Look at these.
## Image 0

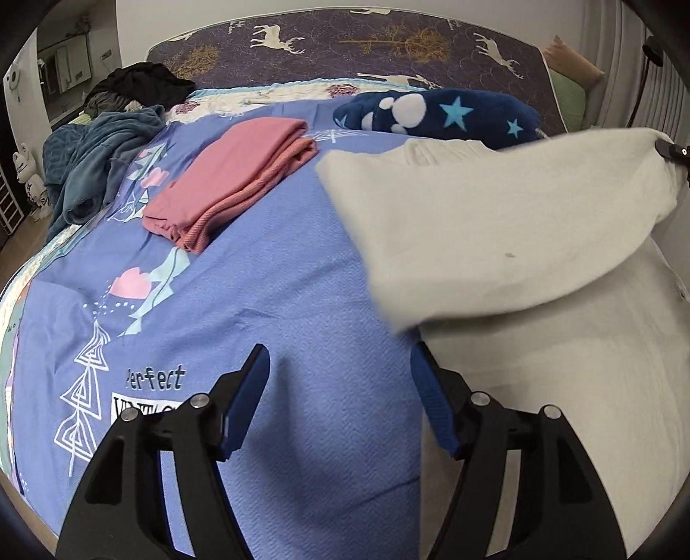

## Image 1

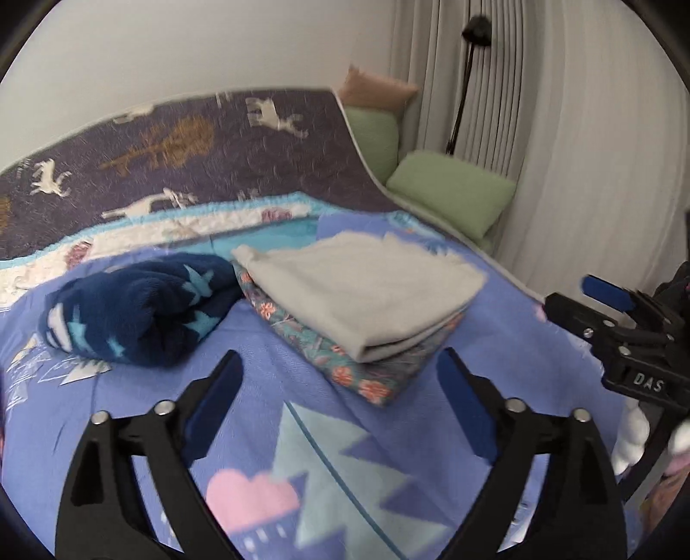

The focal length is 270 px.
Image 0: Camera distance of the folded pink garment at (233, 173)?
The folded pink garment at (233, 173) sits about 0.270m away.
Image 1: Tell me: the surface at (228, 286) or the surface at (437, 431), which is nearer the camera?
Pretty sure it's the surface at (437, 431).
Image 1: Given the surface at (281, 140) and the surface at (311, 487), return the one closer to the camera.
That's the surface at (311, 487).
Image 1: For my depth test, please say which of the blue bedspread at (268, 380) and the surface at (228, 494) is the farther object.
That's the blue bedspread at (268, 380).
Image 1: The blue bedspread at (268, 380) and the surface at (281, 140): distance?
The distance is about 0.912m.
